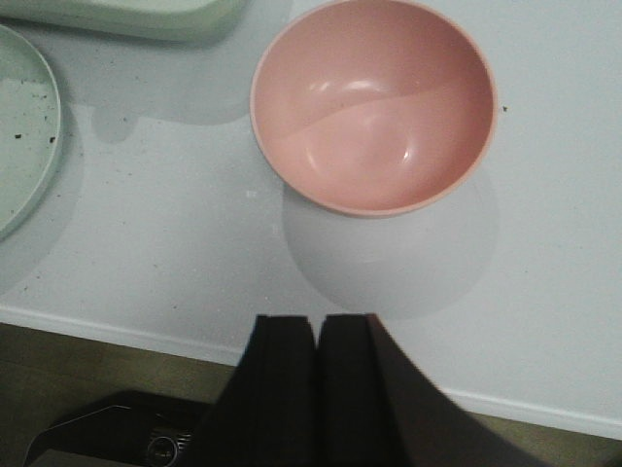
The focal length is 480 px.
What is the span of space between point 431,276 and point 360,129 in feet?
0.344

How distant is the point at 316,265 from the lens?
11.75 inches

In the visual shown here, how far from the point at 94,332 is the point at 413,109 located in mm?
243

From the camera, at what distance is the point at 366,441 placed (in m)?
0.074

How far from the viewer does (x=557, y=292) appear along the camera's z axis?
28.8 cm

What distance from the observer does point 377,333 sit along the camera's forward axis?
0.100 metres

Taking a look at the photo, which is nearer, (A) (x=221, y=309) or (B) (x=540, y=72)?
(A) (x=221, y=309)

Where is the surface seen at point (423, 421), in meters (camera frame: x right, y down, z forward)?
(0.017, 0.030, 0.073)

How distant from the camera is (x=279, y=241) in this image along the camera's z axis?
0.997ft

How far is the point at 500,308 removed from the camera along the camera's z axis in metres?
0.286

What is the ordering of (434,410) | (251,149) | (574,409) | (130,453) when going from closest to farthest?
(434,410)
(574,409)
(251,149)
(130,453)

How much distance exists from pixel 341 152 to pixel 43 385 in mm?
969

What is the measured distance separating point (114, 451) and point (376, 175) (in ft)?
2.612

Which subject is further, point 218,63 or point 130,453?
point 130,453

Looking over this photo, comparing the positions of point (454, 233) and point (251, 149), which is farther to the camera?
point (251, 149)

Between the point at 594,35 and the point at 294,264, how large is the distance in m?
0.266

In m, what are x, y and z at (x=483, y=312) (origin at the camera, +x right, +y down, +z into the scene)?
(0.104, 0.054, 0.286)

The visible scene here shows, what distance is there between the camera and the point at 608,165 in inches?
12.24

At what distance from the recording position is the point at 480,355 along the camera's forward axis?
0.915ft

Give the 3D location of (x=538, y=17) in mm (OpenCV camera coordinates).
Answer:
(165, -147, 346)

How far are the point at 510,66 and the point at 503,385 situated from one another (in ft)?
0.694

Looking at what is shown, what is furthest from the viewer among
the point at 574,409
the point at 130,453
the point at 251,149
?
the point at 130,453

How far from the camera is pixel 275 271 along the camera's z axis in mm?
298
